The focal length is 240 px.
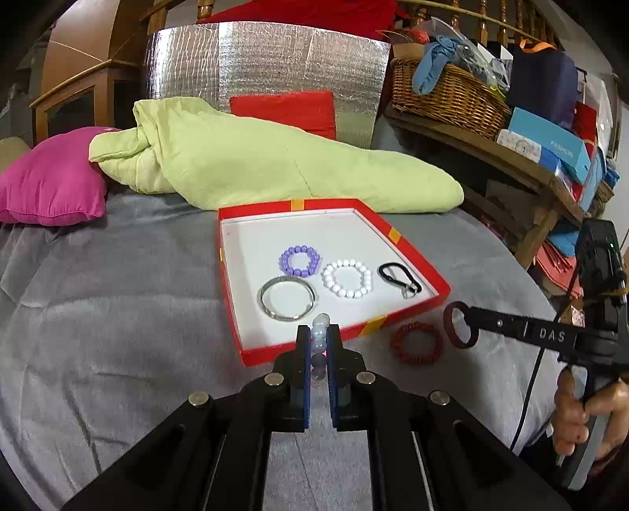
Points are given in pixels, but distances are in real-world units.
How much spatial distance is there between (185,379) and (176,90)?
101.1 centimetres

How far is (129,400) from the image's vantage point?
0.150 metres

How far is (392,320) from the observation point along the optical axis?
0.253m

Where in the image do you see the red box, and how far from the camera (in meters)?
(408, 250), 0.349 meters

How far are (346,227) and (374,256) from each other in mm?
86

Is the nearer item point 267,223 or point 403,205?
point 267,223

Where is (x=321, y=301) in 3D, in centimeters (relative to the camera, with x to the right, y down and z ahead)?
(0.8, 3.7, 27.7)

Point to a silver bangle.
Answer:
(286, 302)

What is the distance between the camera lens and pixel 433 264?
37.4cm

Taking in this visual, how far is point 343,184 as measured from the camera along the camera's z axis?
0.452 meters

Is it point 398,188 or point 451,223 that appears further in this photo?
point 451,223

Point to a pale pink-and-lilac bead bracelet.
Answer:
(319,342)

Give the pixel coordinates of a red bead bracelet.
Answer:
(416,342)

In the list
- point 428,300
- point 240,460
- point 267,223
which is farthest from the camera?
point 267,223

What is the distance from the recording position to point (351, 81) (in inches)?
30.40

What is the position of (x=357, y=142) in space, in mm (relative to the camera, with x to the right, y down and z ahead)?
(193, -565, 957)

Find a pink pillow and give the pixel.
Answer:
(50,176)

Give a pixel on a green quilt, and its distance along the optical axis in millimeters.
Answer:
[275,165], 405 millimeters

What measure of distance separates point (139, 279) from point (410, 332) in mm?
356

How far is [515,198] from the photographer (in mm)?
635

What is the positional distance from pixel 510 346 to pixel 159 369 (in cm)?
43.4

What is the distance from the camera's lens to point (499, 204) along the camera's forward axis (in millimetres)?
710

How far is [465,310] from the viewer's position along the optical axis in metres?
0.191
